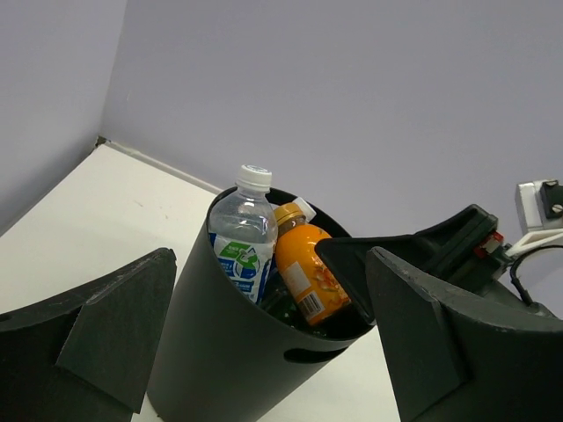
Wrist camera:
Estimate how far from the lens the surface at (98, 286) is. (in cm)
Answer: Around 9.9cm.
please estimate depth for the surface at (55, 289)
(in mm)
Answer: Depth: 443mm.
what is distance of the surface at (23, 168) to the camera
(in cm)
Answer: Roughly 50.4cm.
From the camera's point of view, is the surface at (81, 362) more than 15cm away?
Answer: No.
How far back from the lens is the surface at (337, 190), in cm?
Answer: About 80.9cm from the camera.
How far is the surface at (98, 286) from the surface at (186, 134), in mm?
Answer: 690mm or so.
